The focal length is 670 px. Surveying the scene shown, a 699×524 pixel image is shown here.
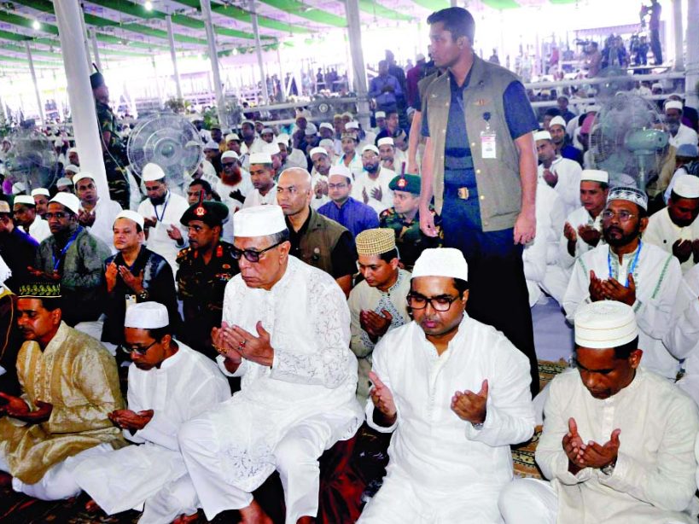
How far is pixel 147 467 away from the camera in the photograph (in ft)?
10.1

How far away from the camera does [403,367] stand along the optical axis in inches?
97.7

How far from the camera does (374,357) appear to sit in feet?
8.44

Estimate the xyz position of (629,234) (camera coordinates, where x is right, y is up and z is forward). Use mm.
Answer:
(1408, 140, 3361)

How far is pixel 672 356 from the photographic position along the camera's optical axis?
10.7 ft

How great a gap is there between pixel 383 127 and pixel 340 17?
15.2 metres

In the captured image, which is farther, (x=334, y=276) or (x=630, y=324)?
(x=334, y=276)

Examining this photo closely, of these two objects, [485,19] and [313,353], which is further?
[485,19]

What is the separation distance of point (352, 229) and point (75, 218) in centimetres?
211

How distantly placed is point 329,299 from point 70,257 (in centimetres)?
260

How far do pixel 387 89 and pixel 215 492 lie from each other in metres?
8.75

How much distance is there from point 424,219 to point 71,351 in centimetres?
188

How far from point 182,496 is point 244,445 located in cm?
40

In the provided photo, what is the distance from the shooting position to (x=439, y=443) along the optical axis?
236cm

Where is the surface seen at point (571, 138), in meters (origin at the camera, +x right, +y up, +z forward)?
(2.82, 1.57, 8.50)

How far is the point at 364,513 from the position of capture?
7.68 ft

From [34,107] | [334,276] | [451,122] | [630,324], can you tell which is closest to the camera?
[630,324]

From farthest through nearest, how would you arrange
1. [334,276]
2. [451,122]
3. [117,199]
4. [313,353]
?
1. [117,199]
2. [334,276]
3. [451,122]
4. [313,353]

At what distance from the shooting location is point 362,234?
3444 mm

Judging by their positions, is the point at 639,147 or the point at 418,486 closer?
the point at 418,486

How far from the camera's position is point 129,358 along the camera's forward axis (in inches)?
162

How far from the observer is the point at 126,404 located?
3.41 metres

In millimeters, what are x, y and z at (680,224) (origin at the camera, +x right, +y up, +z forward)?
(2147, 241, 4332)
